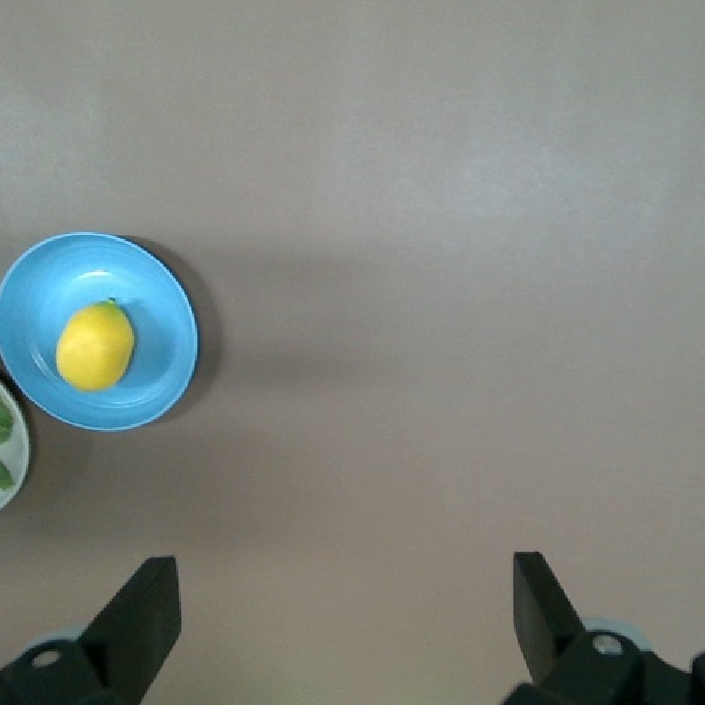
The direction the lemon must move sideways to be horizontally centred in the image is right.
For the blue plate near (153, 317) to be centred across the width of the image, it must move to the right.
